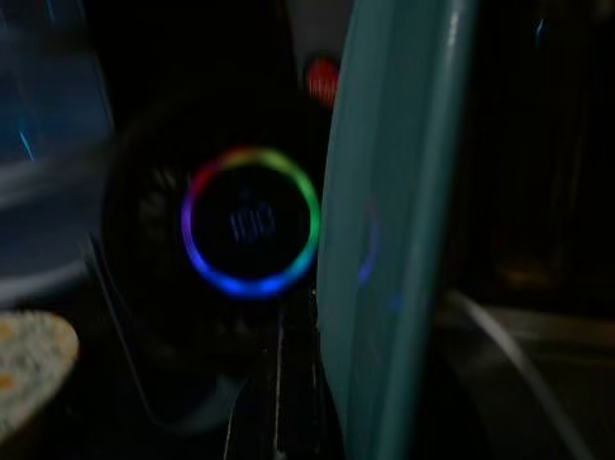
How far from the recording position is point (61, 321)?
1.173ft

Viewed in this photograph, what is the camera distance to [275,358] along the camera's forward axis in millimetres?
78

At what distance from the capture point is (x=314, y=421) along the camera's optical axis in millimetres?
67

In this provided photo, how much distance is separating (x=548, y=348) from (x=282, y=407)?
1.213 feet

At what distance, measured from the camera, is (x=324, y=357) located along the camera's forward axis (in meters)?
0.08

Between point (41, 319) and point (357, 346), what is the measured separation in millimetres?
357

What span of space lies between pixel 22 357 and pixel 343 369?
32.8 cm

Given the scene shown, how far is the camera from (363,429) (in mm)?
62

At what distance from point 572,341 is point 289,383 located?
1.225ft

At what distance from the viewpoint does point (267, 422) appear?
0.07 m

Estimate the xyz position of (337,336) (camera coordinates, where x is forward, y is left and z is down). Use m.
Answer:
(0.075, -0.004, 0.016)

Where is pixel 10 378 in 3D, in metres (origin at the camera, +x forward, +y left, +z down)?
(0.313, 0.183, 0.092)

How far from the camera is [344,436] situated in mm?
68

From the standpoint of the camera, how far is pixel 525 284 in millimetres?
395

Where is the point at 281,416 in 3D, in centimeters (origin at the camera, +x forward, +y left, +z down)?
(6.8, 0.3, 2.4)

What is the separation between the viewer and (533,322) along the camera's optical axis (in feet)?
1.29

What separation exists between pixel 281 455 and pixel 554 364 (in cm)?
36.9
